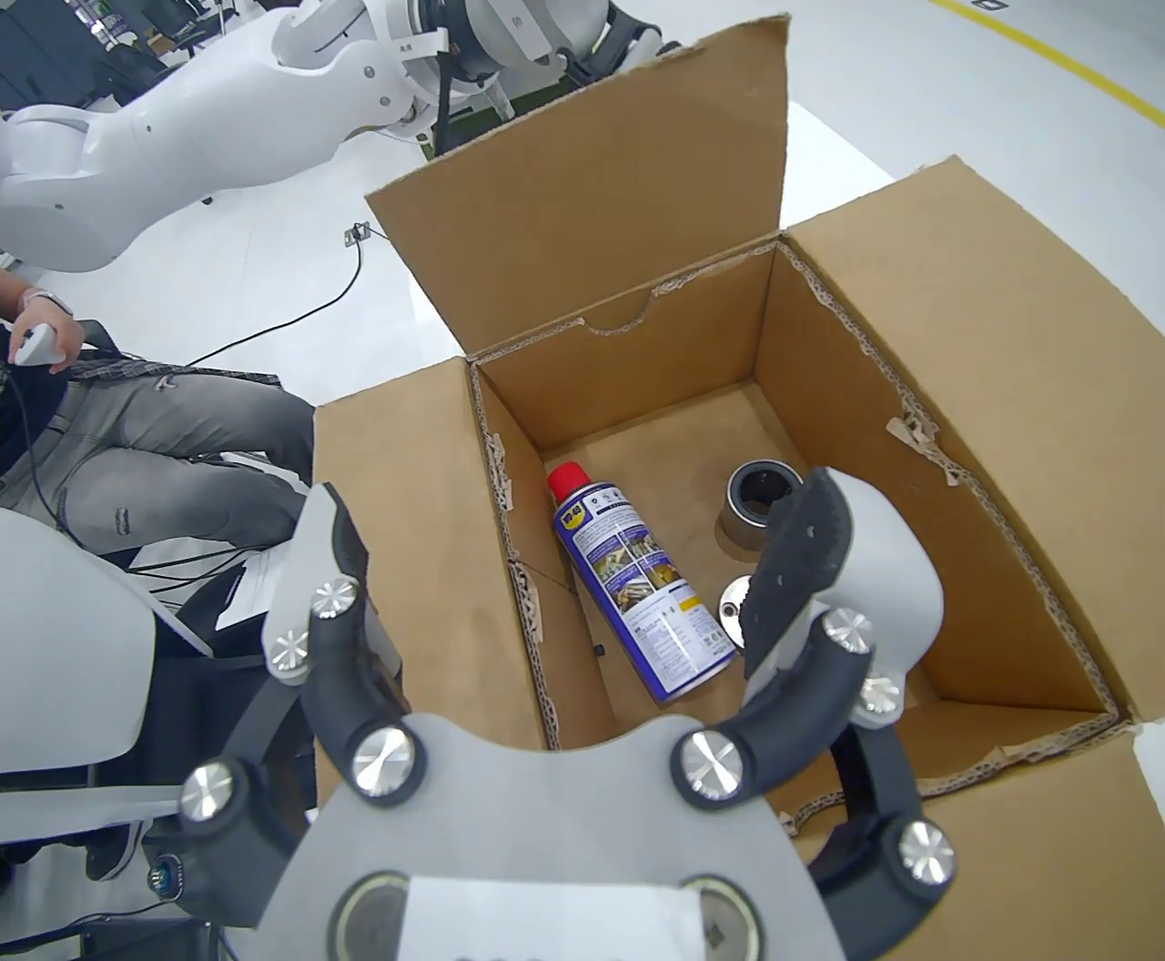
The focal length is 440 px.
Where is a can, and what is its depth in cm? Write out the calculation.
Position in the image: (630, 593)
Endpoints: (552, 470), (702, 684)
Span in the image = sqrt((702 - 552)^2 + (684 - 470)^2) = 261 px
Physical span: about 19.7 cm
Distance = focal length * physical span / span in the image = 440 * 19.7 / 261 = 33.2 cm
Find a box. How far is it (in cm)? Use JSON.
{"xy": [955, 363], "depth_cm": 21.0}
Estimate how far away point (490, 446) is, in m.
0.284
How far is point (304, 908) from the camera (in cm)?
4.5
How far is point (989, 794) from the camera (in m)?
0.148
